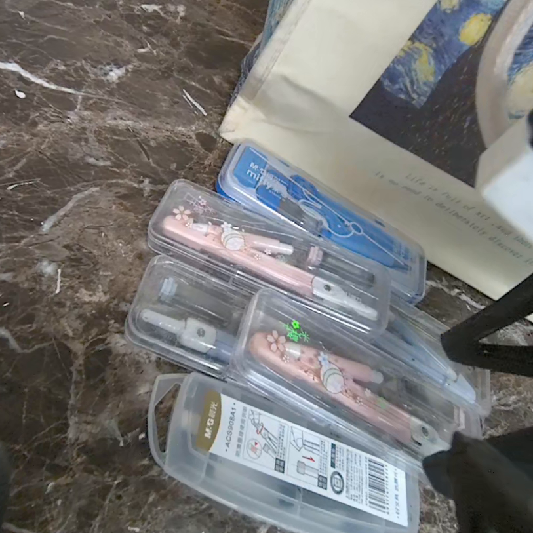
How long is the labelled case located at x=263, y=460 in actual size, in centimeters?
It's 14 centimeters long.
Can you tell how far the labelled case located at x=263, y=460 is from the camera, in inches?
Estimated at 8 inches.
